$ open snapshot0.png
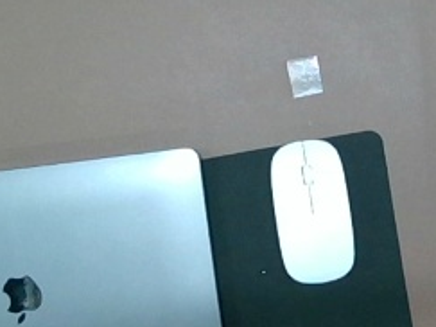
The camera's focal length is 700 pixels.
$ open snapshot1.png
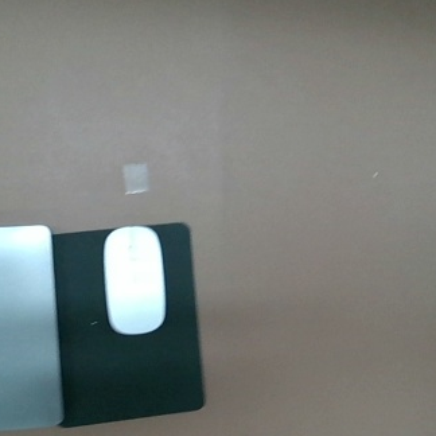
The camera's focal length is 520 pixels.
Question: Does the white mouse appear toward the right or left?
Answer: left

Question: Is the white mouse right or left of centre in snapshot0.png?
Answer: right

